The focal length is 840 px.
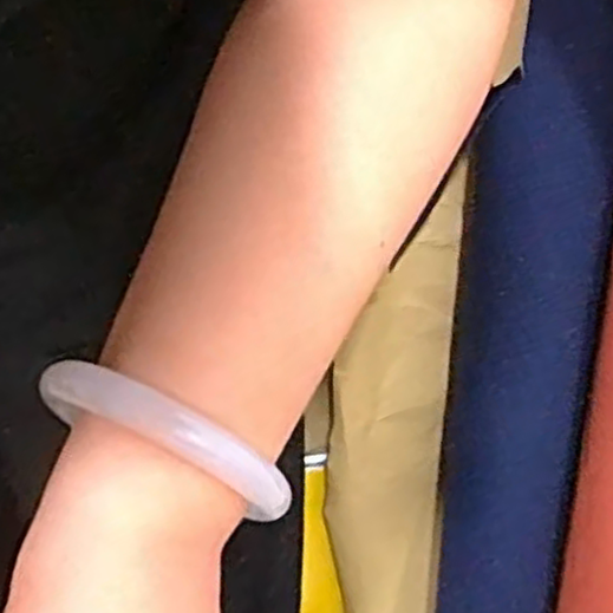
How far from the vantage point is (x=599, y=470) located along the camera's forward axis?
696 mm

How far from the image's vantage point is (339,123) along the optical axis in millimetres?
275

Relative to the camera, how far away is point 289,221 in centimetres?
26.7

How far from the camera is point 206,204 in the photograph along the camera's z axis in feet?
0.91

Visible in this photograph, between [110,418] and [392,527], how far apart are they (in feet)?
2.47

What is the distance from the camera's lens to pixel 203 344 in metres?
0.26

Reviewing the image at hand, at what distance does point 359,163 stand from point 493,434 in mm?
584

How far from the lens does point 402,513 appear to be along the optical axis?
3.121 feet

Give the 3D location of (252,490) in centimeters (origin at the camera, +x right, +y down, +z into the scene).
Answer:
(-1.4, 5.3, 26.3)

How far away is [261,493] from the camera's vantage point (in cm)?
26.6

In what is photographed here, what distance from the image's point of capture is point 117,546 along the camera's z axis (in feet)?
0.79

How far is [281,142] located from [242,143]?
0.01 meters

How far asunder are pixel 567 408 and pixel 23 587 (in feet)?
1.82

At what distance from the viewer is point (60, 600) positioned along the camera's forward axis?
0.782ft

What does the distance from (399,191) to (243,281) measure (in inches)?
2.61

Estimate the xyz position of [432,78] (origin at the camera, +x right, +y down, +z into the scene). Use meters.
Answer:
(0.044, -0.080, 0.284)

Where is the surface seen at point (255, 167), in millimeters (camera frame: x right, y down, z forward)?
(-16, -46, 272)

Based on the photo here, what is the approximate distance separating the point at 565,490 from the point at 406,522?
0.26m
